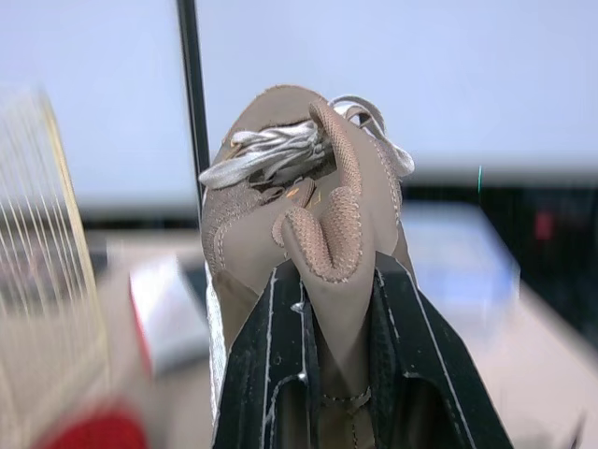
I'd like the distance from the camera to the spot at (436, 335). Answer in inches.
The camera is 2.5 in from the spot at (436, 335).
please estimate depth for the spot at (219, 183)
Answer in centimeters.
It's 14.2 cm away.
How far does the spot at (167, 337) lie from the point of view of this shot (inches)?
I'd say 13.7 in.
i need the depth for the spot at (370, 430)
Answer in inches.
Approximately 3.2 in.
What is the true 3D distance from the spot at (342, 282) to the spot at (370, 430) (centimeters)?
Roughly 3.8 cm in a straight line.
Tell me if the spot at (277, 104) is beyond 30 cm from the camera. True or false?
False
